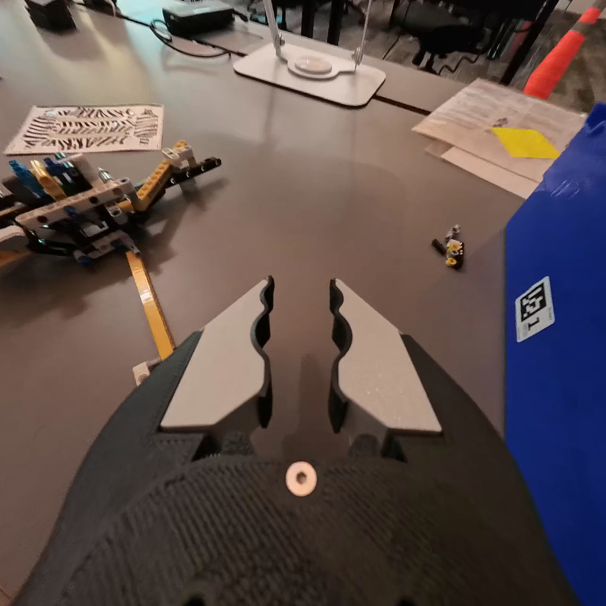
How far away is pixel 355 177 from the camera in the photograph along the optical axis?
0.945 ft

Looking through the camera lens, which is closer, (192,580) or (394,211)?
(192,580)

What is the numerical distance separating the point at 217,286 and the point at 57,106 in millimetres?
342

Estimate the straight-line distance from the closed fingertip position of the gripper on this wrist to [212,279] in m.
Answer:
0.09

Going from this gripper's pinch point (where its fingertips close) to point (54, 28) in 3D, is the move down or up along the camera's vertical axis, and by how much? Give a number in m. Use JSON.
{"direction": "up", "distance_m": 0.438}

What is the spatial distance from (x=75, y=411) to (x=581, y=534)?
0.812 feet

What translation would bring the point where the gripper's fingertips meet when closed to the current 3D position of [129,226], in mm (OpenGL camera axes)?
(-132, 44, -42)

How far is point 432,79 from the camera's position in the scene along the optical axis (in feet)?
1.50

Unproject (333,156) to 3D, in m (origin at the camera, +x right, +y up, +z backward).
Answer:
(0.037, 0.177, -0.306)

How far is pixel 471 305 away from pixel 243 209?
0.22m

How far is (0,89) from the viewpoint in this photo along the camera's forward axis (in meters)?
0.32

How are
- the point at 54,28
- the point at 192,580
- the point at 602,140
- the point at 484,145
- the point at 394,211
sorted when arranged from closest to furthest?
the point at 192,580
the point at 602,140
the point at 394,211
the point at 484,145
the point at 54,28

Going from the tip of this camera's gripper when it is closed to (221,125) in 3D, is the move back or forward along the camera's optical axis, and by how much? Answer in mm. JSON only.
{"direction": "forward", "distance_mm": 168}

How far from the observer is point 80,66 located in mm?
367

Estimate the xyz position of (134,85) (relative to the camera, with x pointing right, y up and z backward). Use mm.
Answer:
(-234, 303, -354)

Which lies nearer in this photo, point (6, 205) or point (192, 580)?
point (192, 580)

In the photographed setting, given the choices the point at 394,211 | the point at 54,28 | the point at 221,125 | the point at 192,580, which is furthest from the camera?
the point at 54,28

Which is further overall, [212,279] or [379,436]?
[212,279]

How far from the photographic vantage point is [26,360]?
0.522 feet

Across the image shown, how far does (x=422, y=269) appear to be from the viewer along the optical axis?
0.23m

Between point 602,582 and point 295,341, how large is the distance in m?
0.16

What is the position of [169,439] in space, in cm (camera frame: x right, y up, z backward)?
(-3.2, -3.2, -6.0)

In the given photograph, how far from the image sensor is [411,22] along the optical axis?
62.19 inches

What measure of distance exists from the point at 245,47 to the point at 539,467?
2.239ft

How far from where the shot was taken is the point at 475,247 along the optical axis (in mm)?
245

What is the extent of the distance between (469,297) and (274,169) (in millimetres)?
234

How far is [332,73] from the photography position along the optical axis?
41.3 cm
